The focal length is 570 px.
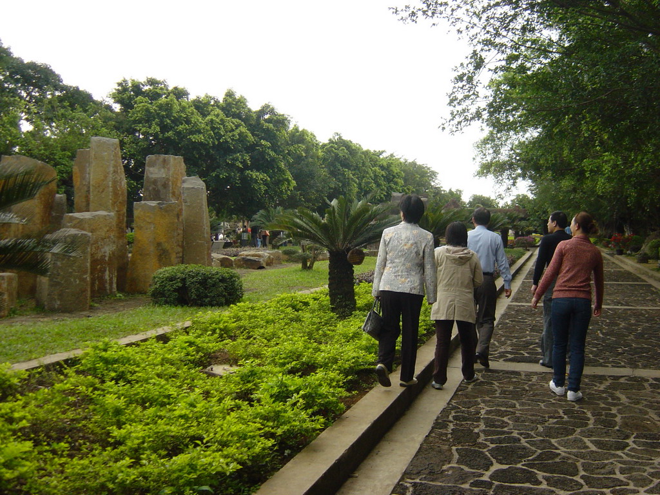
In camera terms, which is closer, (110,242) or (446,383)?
(446,383)

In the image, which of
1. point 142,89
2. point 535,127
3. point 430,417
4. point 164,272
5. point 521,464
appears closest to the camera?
point 521,464

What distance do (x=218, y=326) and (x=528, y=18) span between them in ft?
27.8

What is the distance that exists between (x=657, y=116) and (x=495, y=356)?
6499mm

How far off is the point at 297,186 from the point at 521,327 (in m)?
37.3

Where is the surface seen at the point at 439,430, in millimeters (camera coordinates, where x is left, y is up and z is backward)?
(-913, -1526, -4777)

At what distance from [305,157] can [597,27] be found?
35940 millimetres

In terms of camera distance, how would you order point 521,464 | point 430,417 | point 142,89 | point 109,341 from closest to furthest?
1. point 521,464
2. point 430,417
3. point 109,341
4. point 142,89

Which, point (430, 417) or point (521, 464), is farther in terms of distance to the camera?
point (430, 417)

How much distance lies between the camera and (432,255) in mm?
5453

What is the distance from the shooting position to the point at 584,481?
3713mm

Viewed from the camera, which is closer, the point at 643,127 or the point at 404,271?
the point at 404,271

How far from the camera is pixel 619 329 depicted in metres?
9.60

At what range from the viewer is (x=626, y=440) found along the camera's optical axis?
14.6 feet

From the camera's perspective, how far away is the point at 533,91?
11.9 m

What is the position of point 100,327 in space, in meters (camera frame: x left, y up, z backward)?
(3.18, -1.12, -7.95)

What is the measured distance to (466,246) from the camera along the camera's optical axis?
19.6 feet

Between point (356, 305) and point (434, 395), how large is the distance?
177 inches

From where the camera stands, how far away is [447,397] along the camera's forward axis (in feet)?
18.7

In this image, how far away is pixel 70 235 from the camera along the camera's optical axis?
978 centimetres

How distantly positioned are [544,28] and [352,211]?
571cm

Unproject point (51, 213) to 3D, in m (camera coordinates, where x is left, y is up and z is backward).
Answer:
(6.09, 0.75, -12.52)

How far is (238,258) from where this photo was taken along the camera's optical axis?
73.6 ft
